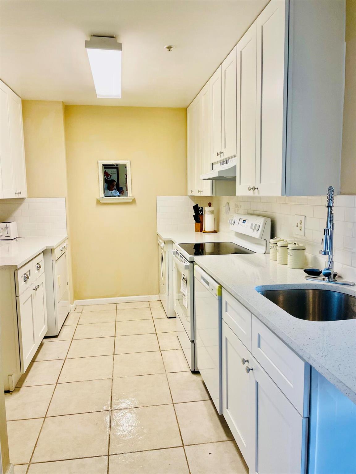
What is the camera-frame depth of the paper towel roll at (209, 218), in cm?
432.0
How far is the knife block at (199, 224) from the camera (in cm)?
448.4
